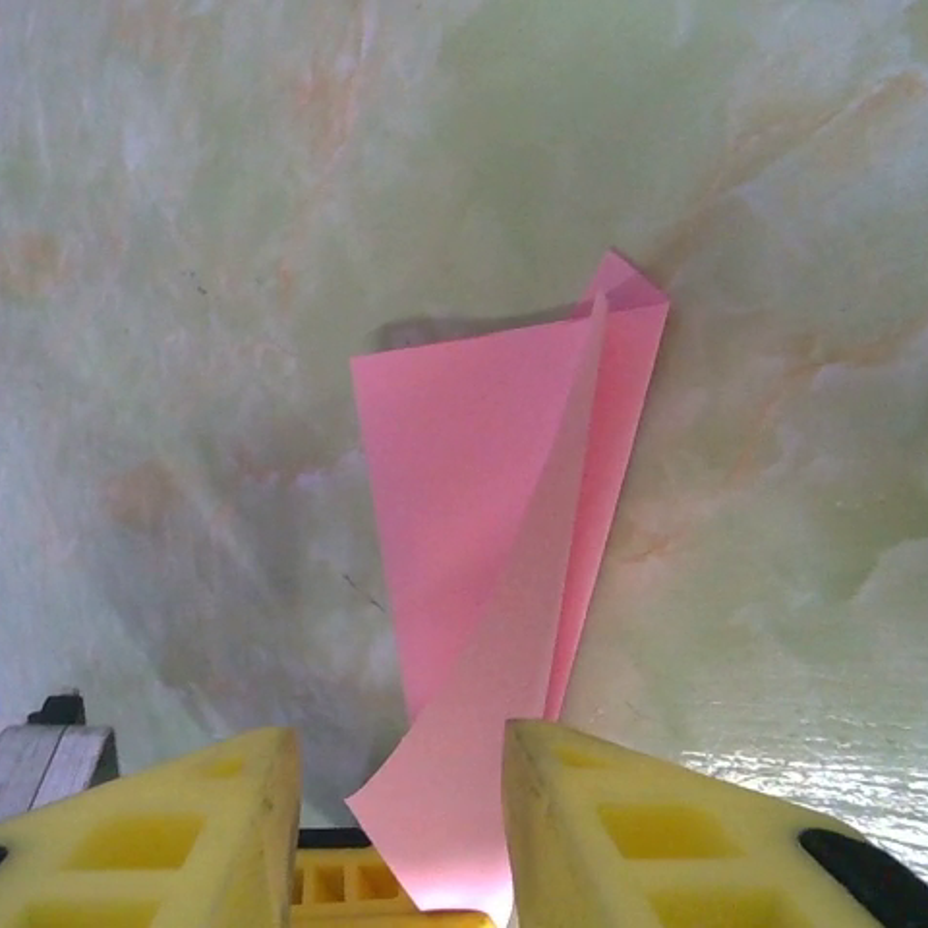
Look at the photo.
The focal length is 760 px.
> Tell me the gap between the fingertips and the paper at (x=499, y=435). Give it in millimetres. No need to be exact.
83
